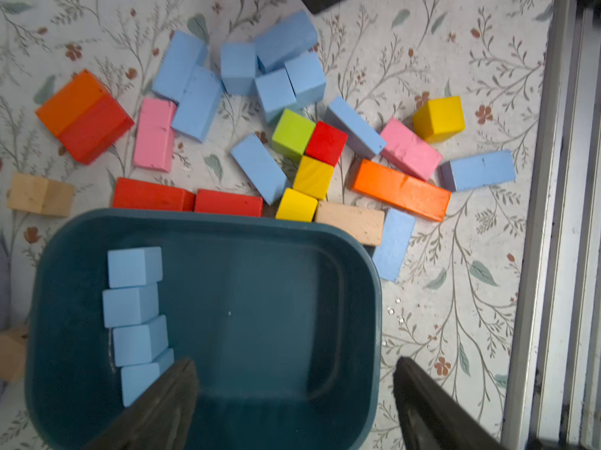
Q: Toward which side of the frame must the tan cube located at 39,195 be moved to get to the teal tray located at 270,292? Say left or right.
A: right
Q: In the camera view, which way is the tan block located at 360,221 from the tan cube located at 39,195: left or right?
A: right
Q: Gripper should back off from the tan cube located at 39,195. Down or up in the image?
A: down
